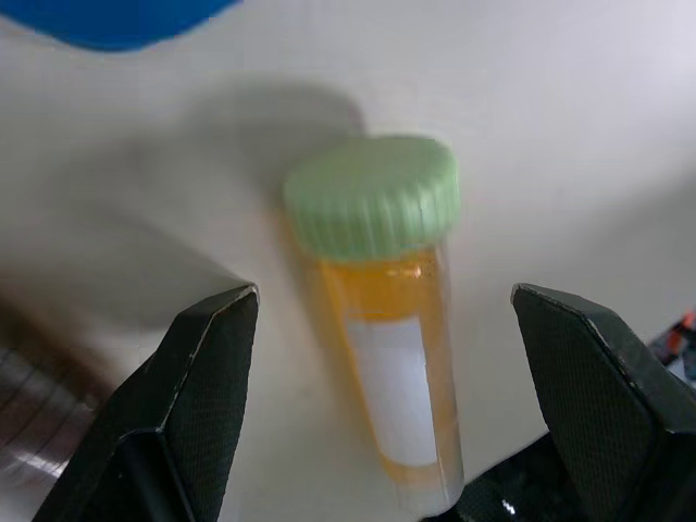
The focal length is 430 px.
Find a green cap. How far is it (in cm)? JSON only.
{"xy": [375, 198], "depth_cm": 7.3}
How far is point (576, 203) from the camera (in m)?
0.14
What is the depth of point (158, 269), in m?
0.09
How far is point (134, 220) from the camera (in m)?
0.09
